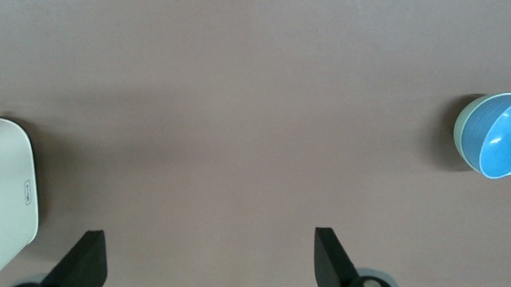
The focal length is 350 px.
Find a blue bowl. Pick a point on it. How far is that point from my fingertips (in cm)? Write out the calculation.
Where the fingertips would meet: at (212, 235), depth ≈ 16.4 cm
Blue bowl: at (483, 139), depth ≈ 49.6 cm
Ahead = object depth - fingertip depth = 49.6 - 16.4 = 33.2 cm
Right of the fingertips ≈ 36.4 cm
Down from the fingertips ≈ -0.9 cm
Straight-line distance = sqrt(ahead^2 + right^2 + down^2) = sqrt(33.2^2 + 36.4^2 + (-0.9)^2) = 49.3 cm
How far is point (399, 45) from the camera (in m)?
0.561
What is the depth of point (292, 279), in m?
0.649
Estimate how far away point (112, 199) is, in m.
0.614
